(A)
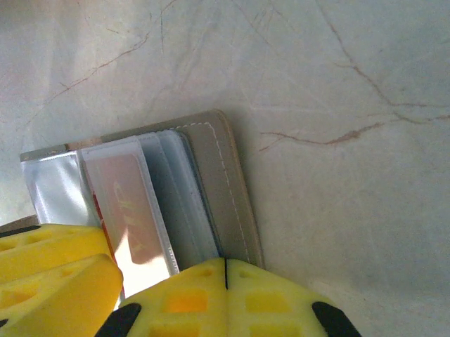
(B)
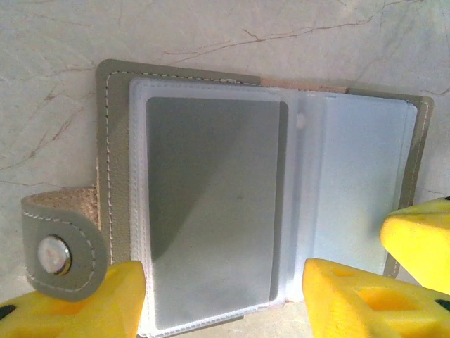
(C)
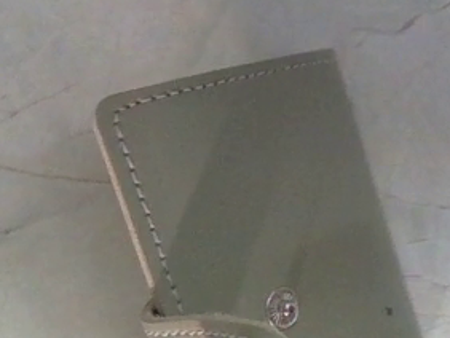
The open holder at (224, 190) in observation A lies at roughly 86mm from the camera.
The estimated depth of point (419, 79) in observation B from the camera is 147mm.
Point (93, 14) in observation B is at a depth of 84mm.
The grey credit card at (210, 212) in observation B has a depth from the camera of 102mm.
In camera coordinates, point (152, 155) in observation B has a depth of 91mm.
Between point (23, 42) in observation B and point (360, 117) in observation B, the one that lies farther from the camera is point (360, 117) in observation B.
